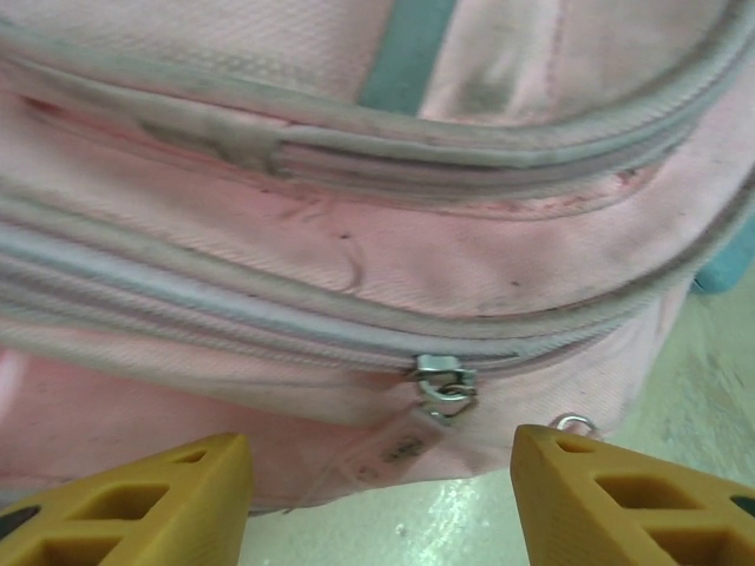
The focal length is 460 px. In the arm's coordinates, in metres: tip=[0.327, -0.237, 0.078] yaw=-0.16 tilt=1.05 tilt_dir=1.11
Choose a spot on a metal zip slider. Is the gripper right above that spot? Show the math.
Metal zip slider: at (446, 386)
Spot straight below the gripper: (367, 459)
Gap right in the picture ≈ 0.006 m
Gap up in the picture ≈ 0.010 m
Picture right, in the arm's axes = (cos(yaw), sin(yaw)) = (cos(-0.16), sin(-0.16)) = (0.987, -0.159)
Picture up, in the arm's axes = (-sin(yaw), cos(yaw)) = (0.159, 0.987)
Move = gap right × picture right + gap up × picture up = 0.006 × (0.987, -0.159) + 0.010 × (0.159, 0.987) = (0.008, 0.009) m
Target = tip + move = (0.327, -0.237) + (0.008, 0.009) = (0.335, -0.228) m
Length of the move = √(0.008² + 0.009²) = 0.012 m
Lined up (within 0.02 m)? 0.012 < 0.02, so yes
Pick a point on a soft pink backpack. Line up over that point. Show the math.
Soft pink backpack: at (371, 236)
Spot straight below the gripper: (367, 459)
Gap right in the picture ≈ -0.015 m
Gap up in the picture ≈ 0.032 m
Picture right, in the arm's axes = (cos(yaw), sin(yaw)) = (cos(-0.16), sin(-0.16)) = (0.987, -0.159)
Picture up, in the arm's axes = (-sin(yaw), cos(yaw)) = (0.159, 0.987)
Move = gap right × picture right + gap up × picture up = -0.015 × (0.987, -0.159) + 0.032 × (0.159, 0.987) = (-0.010, 0.034) m
Target = tip + move = (0.327, -0.237) + (-0.010, 0.034) = (0.317, -0.203) m
Length of the move = √((-0.010)² + 0.034²) = 0.035 m
Lined up to begin with (within 0.02 m)? 0.035 ≥ 0.02, so no
